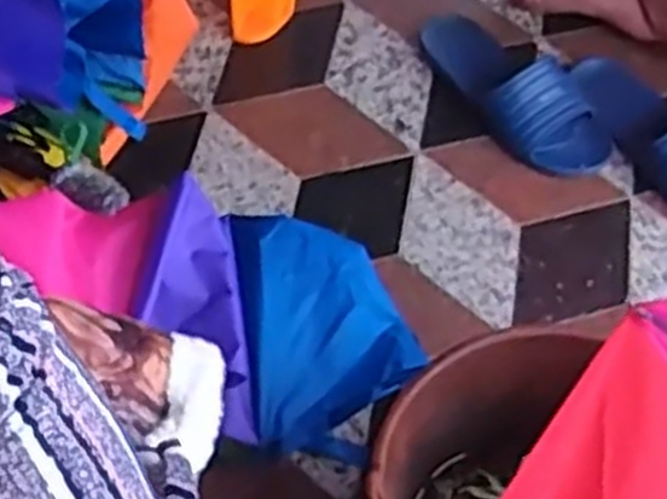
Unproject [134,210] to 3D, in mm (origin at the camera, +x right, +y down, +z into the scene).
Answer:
(-181, -35, 851)

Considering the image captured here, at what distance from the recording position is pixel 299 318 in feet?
2.805

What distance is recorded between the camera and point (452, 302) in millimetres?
977

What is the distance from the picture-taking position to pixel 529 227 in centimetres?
103.6

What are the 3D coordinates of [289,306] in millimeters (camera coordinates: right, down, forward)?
(-40, 52, 855)

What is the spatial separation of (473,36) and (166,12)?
14.65 inches

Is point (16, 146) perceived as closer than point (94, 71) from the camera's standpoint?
Yes

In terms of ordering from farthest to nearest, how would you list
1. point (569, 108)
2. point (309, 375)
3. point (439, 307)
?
point (569, 108)
point (439, 307)
point (309, 375)

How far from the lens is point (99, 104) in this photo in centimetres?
98.9

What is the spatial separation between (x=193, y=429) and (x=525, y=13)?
3.065 feet

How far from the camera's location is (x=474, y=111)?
1093 millimetres

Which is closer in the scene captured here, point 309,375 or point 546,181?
point 309,375

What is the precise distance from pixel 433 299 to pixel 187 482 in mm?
680

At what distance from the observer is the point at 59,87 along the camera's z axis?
0.875 m

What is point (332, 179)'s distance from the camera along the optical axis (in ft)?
3.407

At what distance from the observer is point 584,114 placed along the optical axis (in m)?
1.081

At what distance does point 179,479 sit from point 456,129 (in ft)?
2.714

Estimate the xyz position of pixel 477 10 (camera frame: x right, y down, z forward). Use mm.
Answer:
(176, -292, 1162)

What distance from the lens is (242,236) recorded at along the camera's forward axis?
0.878 m

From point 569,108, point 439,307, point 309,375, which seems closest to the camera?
point 309,375

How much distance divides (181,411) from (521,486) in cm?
13.8

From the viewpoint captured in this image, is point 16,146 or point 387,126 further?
point 387,126

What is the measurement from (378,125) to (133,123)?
0.278 meters
